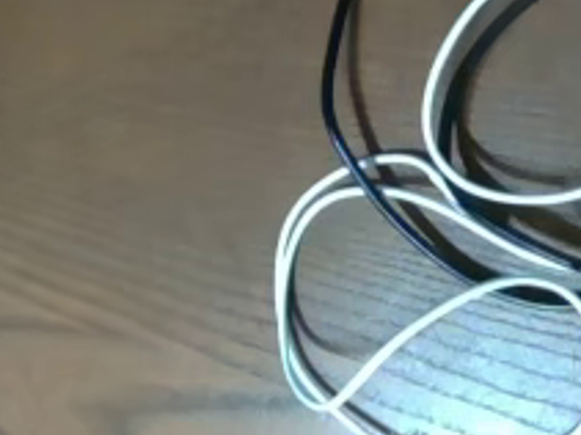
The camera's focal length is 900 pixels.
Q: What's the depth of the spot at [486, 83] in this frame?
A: Relative to the camera, the spot at [486, 83] sits at a depth of 29.7 cm.
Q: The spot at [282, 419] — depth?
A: From where the picture was taken, the spot at [282, 419] is about 35.1 cm away.
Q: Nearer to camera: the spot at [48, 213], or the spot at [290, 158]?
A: Out of the spot at [48, 213] and the spot at [290, 158], closest to the camera is the spot at [290, 158].
